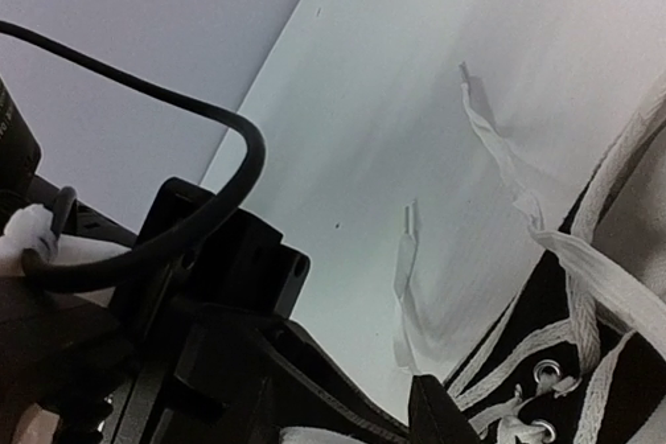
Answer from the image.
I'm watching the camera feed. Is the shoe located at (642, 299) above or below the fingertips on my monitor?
above
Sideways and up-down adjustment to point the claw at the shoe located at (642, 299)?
0.067 meters to the right / 0.024 meters up
